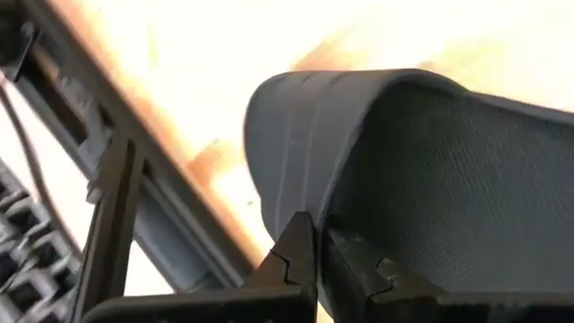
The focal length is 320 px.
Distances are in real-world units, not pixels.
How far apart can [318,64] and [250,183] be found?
0.087 m

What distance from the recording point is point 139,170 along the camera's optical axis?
8.15 inches

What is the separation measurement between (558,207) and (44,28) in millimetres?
340

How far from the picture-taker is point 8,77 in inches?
10.05

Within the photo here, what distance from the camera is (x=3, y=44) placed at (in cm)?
23.3

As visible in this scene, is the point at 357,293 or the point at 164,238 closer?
the point at 357,293

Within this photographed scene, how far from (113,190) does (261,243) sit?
0.099 meters

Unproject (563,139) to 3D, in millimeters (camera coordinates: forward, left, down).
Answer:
(134, -119, -9)

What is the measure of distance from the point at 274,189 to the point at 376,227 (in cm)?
5.5

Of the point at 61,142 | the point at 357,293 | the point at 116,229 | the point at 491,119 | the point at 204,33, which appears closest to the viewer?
the point at 357,293

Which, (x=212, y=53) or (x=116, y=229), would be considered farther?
(x=212, y=53)

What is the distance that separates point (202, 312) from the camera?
0.035 m

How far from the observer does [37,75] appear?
0.250 meters

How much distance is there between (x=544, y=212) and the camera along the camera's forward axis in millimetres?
141

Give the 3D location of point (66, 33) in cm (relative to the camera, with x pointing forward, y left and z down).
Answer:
(23.6, 16.3, -9.4)

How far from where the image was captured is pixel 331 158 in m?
0.105

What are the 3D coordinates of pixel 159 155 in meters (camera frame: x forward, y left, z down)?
(0.229, 0.092, -0.004)

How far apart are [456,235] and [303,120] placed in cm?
9.5

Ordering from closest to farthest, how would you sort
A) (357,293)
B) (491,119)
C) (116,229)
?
(357,293), (491,119), (116,229)

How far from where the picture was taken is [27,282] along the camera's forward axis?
1334 mm

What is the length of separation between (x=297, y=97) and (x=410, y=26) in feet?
0.215

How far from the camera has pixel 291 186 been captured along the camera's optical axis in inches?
5.32
